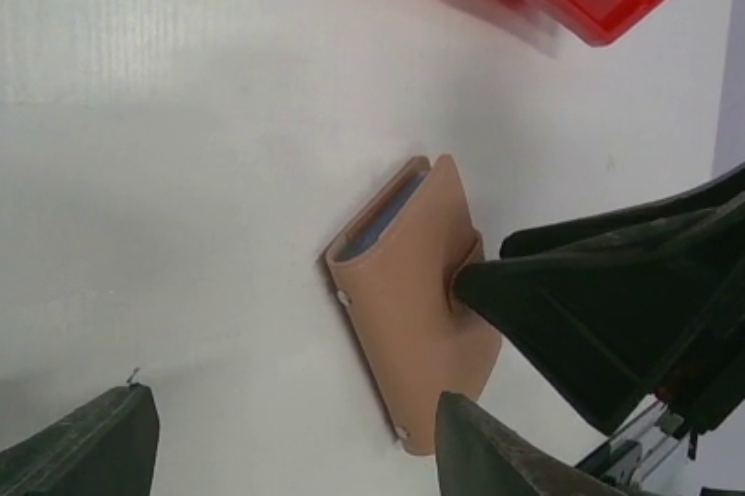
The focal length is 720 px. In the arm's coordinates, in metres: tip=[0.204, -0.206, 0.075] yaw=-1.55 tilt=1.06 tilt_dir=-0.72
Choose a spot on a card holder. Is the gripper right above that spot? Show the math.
Card holder: pixel (394, 260)
Spot straight below the gripper: (100, 346)
Error right in the picture ≈ 0.113 m
Error up in the picture ≈ 0.015 m
Picture right, in the arm's axes = (cos(yaw), sin(yaw)) = (cos(-1.55), sin(-1.55)) = (0.021, -1.000)
Picture up, in the arm's axes = (-sin(yaw), cos(yaw)) = (1.000, 0.021)
Move = error right × picture right + error up × picture up = 0.113 × (0.021, -1.000) + 0.015 × (1.000, 0.021) = (0.017, -0.113) m
Target = tip + move = (0.204, -0.206) + (0.017, -0.113) = (0.221, -0.319) m
Length of the move = √(0.017² + (-0.113)²) = 0.114 m
Lined up (within 0.02 m)? 0.114 ≥ 0.02, so no
